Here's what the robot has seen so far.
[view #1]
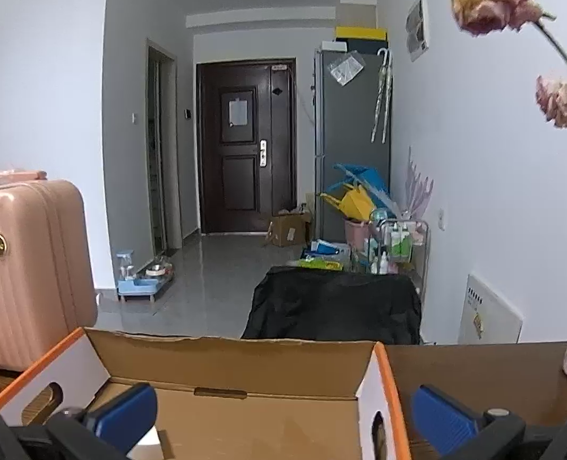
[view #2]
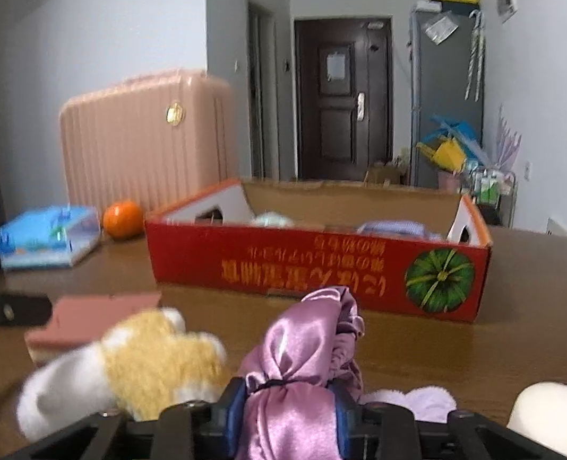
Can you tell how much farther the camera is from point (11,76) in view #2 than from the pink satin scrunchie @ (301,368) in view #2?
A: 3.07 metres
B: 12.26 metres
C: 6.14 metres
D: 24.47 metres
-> A
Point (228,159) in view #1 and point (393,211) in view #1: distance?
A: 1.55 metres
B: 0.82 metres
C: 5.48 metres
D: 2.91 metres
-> D
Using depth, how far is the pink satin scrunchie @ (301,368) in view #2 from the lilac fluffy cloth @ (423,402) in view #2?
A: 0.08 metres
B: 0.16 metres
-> A
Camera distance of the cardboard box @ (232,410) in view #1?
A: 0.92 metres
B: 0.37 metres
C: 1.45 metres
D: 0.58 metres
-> B
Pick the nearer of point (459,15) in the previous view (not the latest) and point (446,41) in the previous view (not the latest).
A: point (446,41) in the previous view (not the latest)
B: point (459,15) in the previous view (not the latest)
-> B
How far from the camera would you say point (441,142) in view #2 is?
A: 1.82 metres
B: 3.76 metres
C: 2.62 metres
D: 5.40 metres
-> C
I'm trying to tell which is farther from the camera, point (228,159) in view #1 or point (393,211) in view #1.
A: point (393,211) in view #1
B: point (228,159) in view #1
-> B
